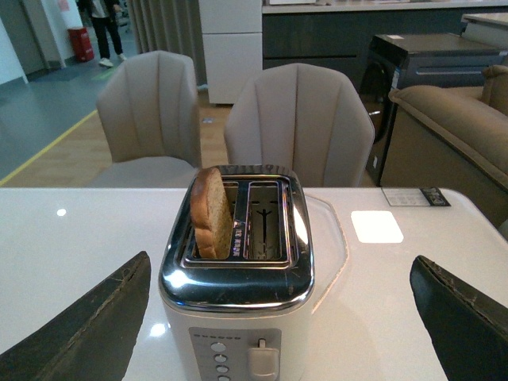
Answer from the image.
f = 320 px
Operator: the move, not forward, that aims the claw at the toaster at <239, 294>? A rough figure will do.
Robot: 2 cm left, then 14 cm down
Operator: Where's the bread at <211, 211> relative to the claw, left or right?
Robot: left
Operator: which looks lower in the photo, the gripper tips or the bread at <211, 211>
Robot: the gripper tips
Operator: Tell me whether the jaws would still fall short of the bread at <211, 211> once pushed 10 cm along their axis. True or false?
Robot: true
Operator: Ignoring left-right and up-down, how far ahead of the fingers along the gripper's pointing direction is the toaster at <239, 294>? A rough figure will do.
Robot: 12 cm
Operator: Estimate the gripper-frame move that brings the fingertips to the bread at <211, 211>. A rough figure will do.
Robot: 5 cm left, then 12 cm down, then 21 cm forward
